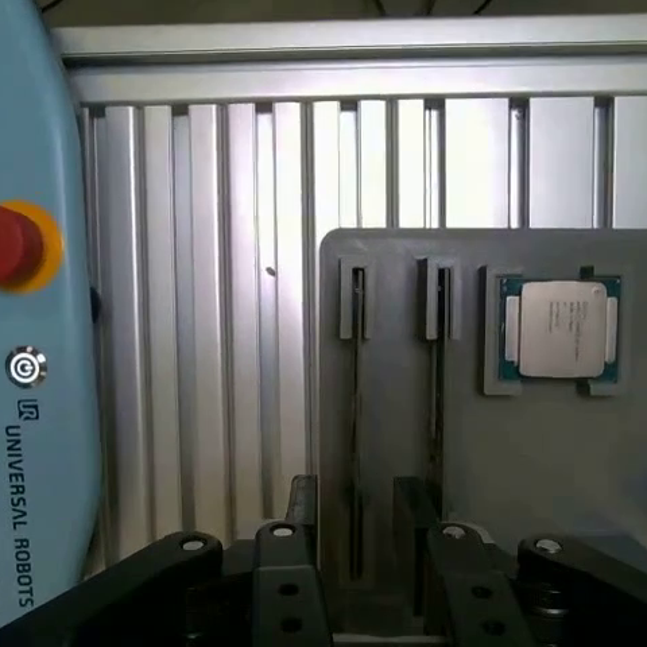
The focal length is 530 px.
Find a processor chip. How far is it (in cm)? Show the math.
Location: (562, 313)
Opposite edges: (562, 281), (562, 378)
Size in the image = 378 − 281 = 97 px
Physical size ≈ 4.3 cm
Depth = focal length × physical size ÷ size in the image = 530 × 4.3 ÷ 97 = 23.5 cm
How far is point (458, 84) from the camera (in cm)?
24.9
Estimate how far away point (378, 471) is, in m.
0.250
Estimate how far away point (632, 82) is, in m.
0.247
